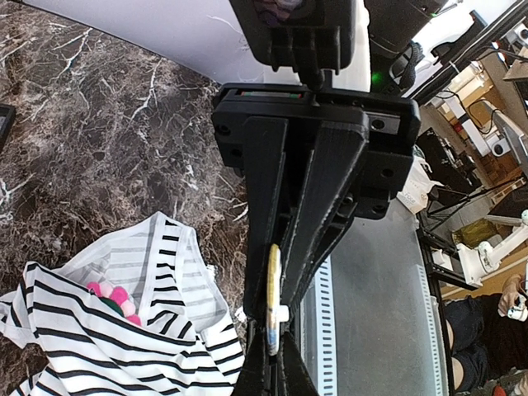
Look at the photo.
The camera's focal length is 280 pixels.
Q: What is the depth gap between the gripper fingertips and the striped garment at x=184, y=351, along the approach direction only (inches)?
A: Roughly 3.8in.
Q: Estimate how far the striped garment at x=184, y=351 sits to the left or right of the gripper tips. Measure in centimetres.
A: That's 7.9cm left.
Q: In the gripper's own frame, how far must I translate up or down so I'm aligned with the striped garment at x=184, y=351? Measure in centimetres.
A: Move the gripper 15.2cm down.
